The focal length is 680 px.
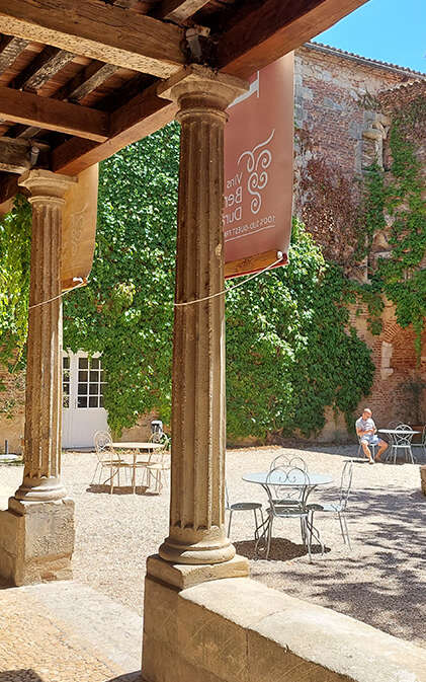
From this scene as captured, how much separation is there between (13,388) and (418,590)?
30.4 ft

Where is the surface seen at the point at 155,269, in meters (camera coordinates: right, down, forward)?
(-1.19, -1.48, 14.00)

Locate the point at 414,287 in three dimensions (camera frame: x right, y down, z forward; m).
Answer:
(4.81, -1.28, 16.20)

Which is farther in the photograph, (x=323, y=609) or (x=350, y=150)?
(x=350, y=150)

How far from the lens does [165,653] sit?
296cm

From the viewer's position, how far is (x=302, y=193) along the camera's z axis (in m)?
16.1

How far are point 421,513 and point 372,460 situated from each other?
4.29 metres

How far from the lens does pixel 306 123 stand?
16172mm

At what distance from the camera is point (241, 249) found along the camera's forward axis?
11.3ft

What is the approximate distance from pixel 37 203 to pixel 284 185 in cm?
233

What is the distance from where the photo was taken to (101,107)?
426 centimetres

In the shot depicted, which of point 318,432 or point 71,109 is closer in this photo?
point 71,109

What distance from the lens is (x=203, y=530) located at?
3.02m

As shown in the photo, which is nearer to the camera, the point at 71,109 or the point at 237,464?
the point at 71,109

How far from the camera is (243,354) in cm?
1482

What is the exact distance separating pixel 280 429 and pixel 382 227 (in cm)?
580

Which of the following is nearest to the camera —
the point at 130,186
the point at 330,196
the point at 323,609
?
the point at 323,609

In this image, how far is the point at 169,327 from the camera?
46.0 feet

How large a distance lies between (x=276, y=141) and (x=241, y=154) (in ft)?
0.95

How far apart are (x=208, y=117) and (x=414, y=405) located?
575 inches

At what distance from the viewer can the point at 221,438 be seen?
3139mm

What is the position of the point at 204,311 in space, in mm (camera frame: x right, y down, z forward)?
(-37, -135, 3121)

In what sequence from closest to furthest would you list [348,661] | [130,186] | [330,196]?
[348,661] < [130,186] < [330,196]
